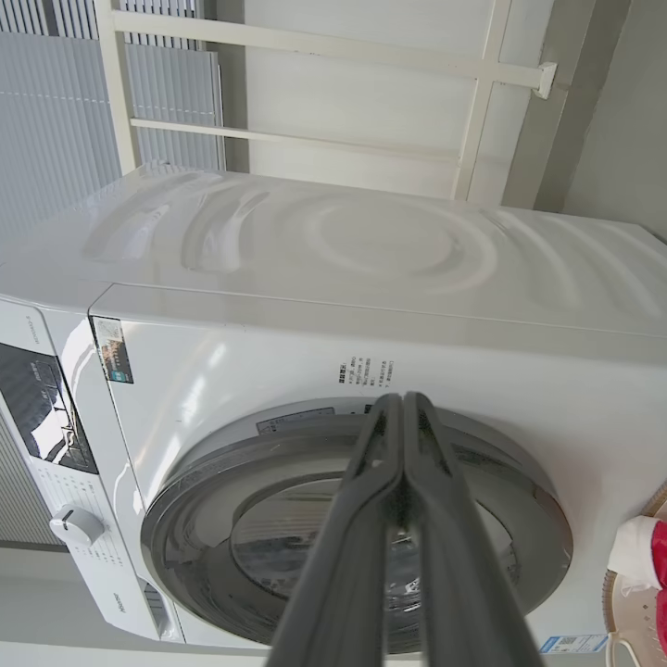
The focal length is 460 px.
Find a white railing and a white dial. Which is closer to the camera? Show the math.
White railing: at (366, 49), depth ≈ 105.8 cm
White dial: at (78, 529), depth ≈ 52.8 cm
Comparison: 52.8 < 105.8
Answer: white dial
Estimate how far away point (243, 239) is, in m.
0.524
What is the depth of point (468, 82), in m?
1.142
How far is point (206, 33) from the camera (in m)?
1.008
